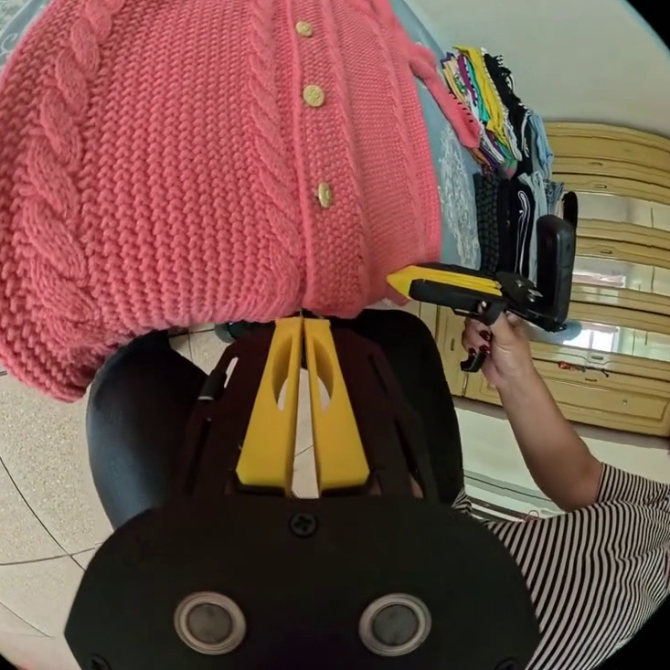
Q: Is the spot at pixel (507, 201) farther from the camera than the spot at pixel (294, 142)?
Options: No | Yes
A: Yes
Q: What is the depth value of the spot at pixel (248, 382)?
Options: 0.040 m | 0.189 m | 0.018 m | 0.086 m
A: 0.086 m
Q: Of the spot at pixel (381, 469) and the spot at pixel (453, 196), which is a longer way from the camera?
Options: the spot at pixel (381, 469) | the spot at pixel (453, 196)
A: the spot at pixel (453, 196)
